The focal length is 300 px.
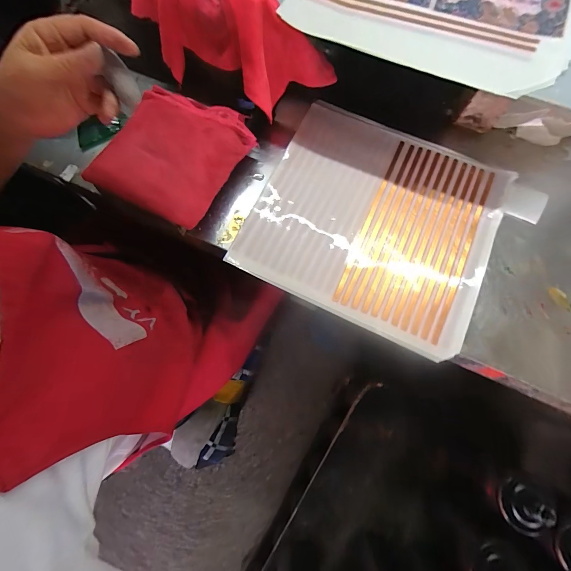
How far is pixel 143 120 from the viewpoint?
0.39 m

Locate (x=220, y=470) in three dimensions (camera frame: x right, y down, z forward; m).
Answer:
(-0.188, 0.536, 0.867)

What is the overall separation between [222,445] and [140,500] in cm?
53.5

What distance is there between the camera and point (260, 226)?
15.71 inches

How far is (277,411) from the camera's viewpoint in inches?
34.58

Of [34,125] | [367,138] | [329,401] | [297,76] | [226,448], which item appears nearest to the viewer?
[34,125]

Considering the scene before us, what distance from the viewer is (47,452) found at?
7.76 inches

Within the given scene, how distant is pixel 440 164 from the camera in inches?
16.30

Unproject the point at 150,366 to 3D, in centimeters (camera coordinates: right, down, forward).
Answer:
(-15.1, 9.1, 33.6)

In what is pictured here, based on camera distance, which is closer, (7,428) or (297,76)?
(7,428)

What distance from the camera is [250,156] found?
1.428 ft

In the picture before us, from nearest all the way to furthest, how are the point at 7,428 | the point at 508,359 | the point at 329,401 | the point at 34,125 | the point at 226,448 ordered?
the point at 7,428 < the point at 34,125 < the point at 508,359 < the point at 226,448 < the point at 329,401

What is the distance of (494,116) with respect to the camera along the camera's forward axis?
1.360 feet

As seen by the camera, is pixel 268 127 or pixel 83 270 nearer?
pixel 83 270

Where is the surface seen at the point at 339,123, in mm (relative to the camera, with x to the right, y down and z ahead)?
(79, -238, 440)

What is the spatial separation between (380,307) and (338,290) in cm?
5.5

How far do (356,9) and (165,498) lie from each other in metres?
1.15

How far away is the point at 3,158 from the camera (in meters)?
0.32

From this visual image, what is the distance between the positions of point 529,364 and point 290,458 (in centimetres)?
67.7

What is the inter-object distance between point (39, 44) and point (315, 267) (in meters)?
0.33

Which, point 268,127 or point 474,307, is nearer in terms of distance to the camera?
point 474,307

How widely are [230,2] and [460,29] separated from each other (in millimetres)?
251

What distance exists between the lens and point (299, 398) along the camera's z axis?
86.1 cm
